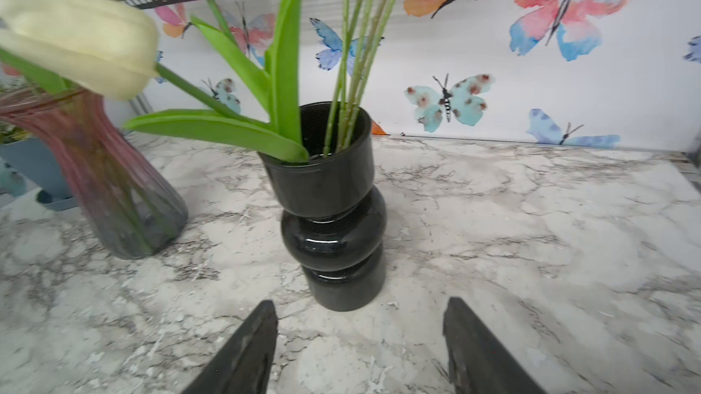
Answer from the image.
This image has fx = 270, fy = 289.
(1) How far in front of the tool tip does the black vase at (336, 222) sit along the tool axis, ignoring sideways offset? Roughly is fine.
Solution: approx. 5 inches
(2) How far off is the flower at (90, 38) from the hand's fingertips? Roughly is fine.
Solution: approx. 5 inches
(3) gripper to the black vase at (336, 222): go left or go right?
Solution: left
